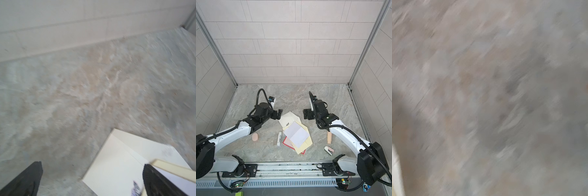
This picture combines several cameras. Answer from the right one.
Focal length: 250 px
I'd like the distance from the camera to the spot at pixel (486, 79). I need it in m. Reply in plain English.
The distance between the lens and the spot at pixel (486, 79) is 0.272 metres.
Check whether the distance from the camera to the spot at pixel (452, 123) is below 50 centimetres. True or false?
true
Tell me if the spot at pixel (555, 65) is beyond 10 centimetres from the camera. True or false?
true
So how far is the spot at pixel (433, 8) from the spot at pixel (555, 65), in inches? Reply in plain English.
The segment joining the spot at pixel (433, 8) and the spot at pixel (555, 65) has a length of 6.1 inches.
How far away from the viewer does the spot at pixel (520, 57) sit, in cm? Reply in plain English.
From the lens, the spot at pixel (520, 57) is about 27.8 centimetres away.
